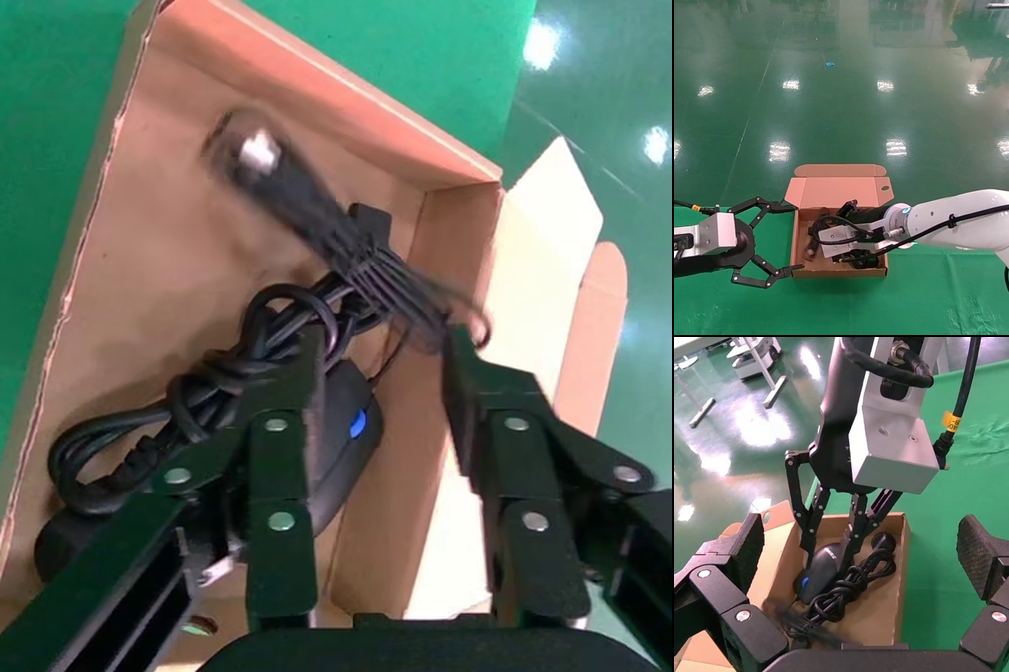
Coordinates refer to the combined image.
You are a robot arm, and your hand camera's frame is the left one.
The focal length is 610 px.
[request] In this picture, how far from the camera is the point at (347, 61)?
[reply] around 30.0 cm
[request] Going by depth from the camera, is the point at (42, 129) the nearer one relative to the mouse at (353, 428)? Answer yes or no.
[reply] yes
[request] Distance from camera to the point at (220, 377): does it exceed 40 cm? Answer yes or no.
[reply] no
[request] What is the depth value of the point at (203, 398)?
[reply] around 25.2 cm
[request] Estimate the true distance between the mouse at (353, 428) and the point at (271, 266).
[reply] around 9.1 cm
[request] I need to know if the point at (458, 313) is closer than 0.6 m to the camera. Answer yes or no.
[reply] yes
